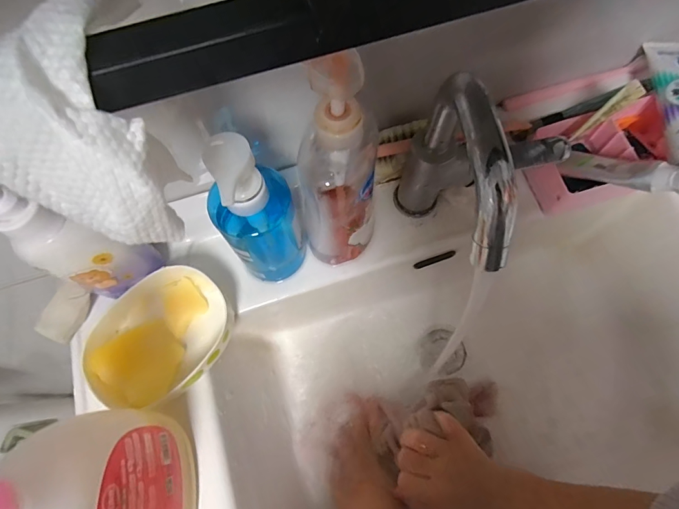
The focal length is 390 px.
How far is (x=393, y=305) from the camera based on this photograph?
0.55 meters

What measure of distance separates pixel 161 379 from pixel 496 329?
1.342 feet

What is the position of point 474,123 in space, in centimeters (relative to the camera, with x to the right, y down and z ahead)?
(8.5, -8.3, 25.0)

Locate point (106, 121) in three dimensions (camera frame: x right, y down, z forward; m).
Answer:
(-0.079, -0.045, 0.134)

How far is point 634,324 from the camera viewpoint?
478mm

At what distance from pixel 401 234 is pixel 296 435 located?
0.891 feet

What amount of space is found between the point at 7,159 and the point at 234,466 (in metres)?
0.33

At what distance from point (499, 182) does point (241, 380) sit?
13.13 inches

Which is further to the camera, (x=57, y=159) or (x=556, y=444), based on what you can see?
(x=556, y=444)

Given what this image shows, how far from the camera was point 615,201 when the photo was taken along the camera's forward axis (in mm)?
475

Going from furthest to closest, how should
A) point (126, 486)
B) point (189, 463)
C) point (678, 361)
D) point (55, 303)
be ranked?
point (678, 361), point (55, 303), point (189, 463), point (126, 486)

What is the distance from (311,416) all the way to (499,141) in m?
0.38

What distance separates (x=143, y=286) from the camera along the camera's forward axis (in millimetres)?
392

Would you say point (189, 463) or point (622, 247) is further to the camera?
point (622, 247)

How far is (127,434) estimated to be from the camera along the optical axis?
0.888 feet

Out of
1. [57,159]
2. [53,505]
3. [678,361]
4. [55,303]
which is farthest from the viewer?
[678,361]

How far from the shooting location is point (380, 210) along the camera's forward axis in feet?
1.48

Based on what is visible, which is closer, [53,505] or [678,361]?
[53,505]

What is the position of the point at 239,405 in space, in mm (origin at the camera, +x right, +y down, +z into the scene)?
(-105, 157, 410)

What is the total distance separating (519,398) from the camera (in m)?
0.50

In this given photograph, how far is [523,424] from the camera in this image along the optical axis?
49.2 cm

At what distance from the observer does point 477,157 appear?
24.3 centimetres

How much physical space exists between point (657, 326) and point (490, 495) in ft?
0.93
